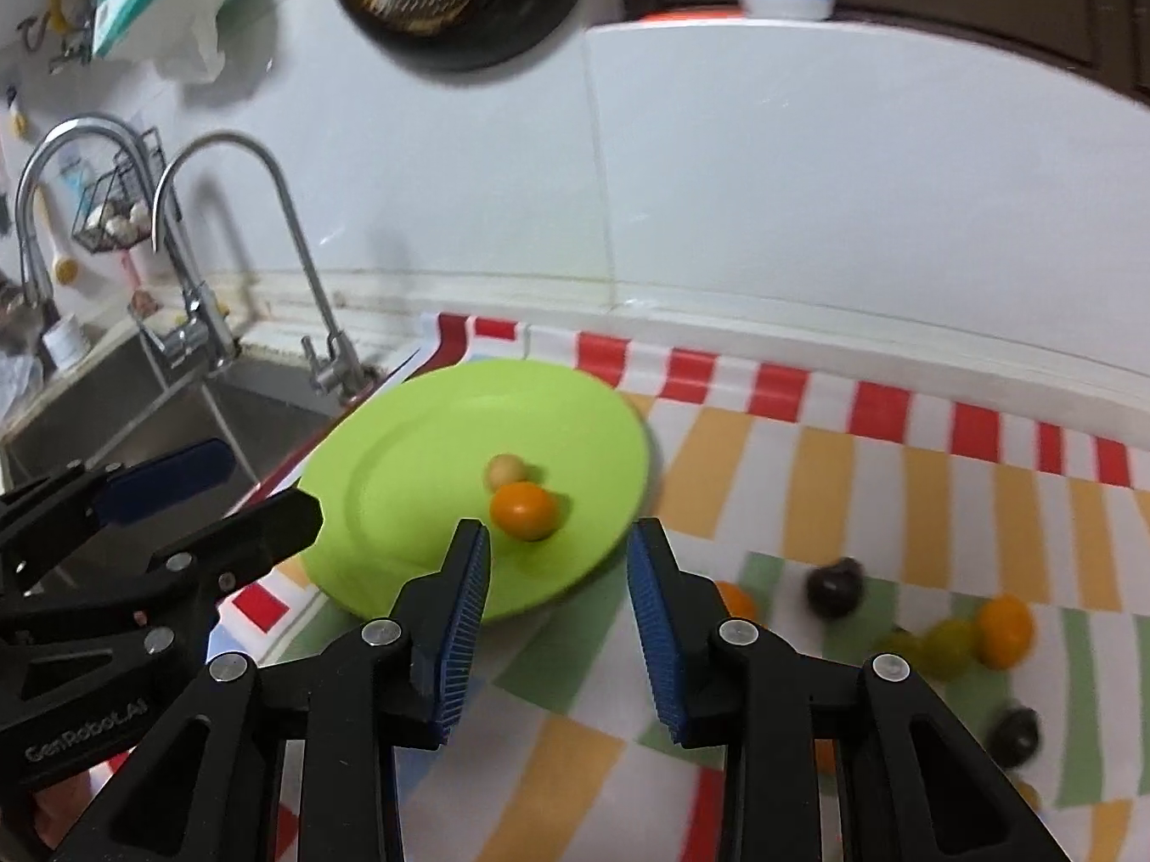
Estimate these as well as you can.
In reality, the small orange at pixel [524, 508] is 3.6 centimetres wide.
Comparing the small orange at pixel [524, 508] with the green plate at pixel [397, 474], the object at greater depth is the green plate.
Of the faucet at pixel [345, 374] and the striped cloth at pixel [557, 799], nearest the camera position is the striped cloth.
